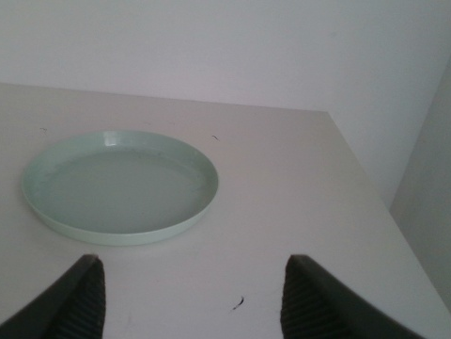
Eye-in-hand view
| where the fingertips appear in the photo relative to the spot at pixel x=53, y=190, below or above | below |
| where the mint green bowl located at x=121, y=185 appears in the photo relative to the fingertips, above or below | above |
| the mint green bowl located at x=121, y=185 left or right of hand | left |
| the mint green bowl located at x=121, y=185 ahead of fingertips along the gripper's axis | 28.9 cm |
